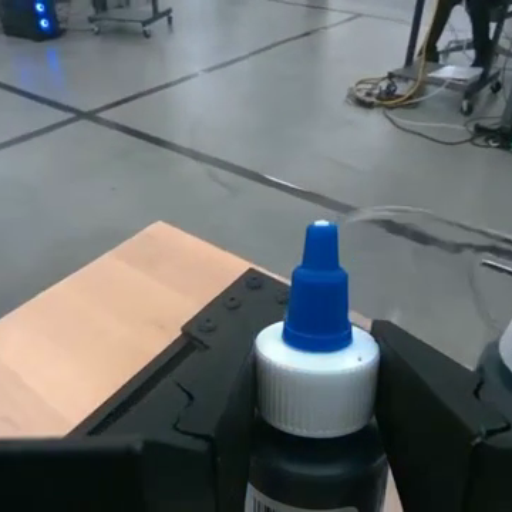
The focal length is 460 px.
Q: Does the blue cap at (x=317, y=324) measure less than 0.92 in from side to side? Write 1 for yes and 0 for no.
A: 1
Q: Depth reading at the blue cap at (x=317, y=324)? Roughly is fine.
A: Measured from the camera, the blue cap at (x=317, y=324) is 3 in away.
Q: What distance separates the bottle at (x=317, y=460) from the camera? Roughly is fine.
A: The distance from the camera to the bottle at (x=317, y=460) is 3 in.
Q: Longest visible extent of the blue cap at (x=317, y=324)? Roughly is fine.
A: The longest measurement of the blue cap at (x=317, y=324) is around 1 in.
